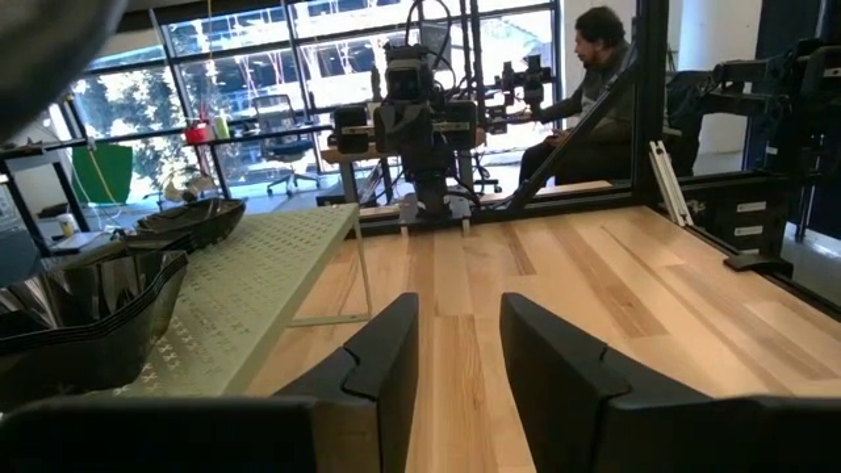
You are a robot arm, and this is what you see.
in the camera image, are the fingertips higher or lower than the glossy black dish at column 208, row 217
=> lower
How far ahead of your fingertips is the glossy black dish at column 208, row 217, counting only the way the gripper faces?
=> 25.4 centimetres
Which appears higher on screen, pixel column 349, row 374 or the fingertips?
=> the fingertips
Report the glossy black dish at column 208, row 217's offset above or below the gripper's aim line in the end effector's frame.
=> down by 5.1 centimetres
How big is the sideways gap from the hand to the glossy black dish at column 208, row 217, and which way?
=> left by 19.7 centimetres
